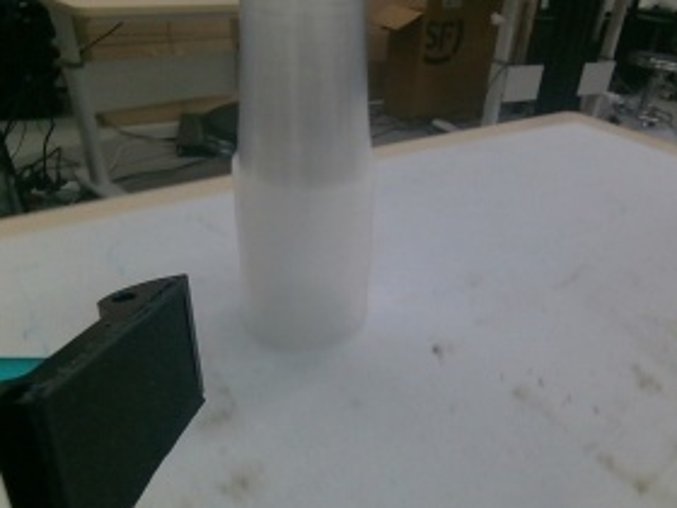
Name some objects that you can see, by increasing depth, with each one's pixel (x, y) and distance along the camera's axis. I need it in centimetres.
1. translucent plastic cup: [303, 163], 22.9 cm
2. white desk: [93, 88], 155.3 cm
3. cardboard box: [441, 52], 250.1 cm

